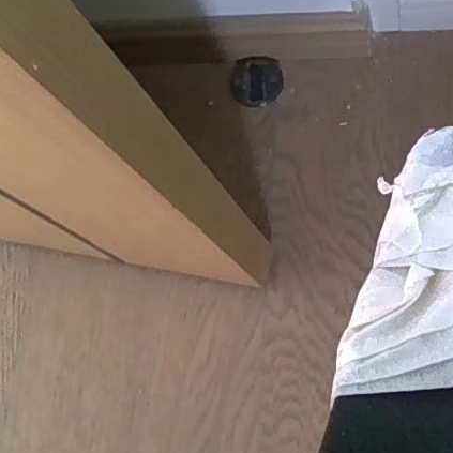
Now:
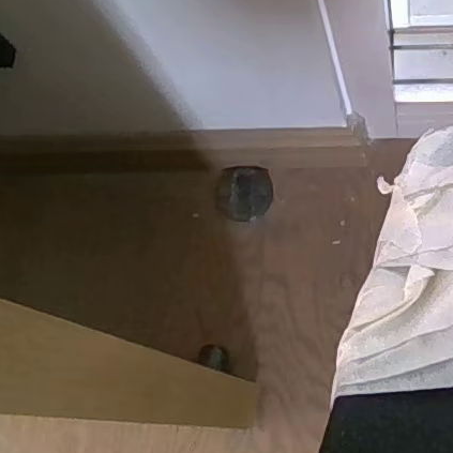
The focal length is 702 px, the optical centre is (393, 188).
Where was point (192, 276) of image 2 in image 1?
[208, 157]
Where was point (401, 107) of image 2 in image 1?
out of view
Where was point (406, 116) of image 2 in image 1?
[408, 3]
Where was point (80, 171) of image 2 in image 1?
hidden
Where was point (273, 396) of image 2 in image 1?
[285, 262]
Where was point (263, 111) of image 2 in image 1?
out of view
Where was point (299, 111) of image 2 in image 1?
out of view
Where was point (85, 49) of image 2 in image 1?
out of view
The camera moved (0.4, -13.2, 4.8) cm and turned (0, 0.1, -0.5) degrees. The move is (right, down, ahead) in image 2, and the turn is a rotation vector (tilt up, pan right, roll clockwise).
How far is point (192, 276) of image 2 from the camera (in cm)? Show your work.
Match in image 1: (208, 157)
Lens distortion: small
Without the rotation = (208, 157) rotated by (0, -0.1, 0.5) degrees = (207, 155)
Disparity in y = 155 − 276 = -121 px
Pixels from centre = 155 − 188 = -33 px
Depth = (focal length × move down − pixels from centre × move ahead) ÷ disparity = (702 × (-13.2) − (-33) × 4.8) ÷ (-121) = (-9266.4 − (-158.4)) ÷ (-121) = -9108 ÷ (-121) = 75.3 cm
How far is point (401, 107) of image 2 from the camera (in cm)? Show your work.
Match in image 1: out of view, so can't triangulate
Depth by eye ≈ 75.0 cm
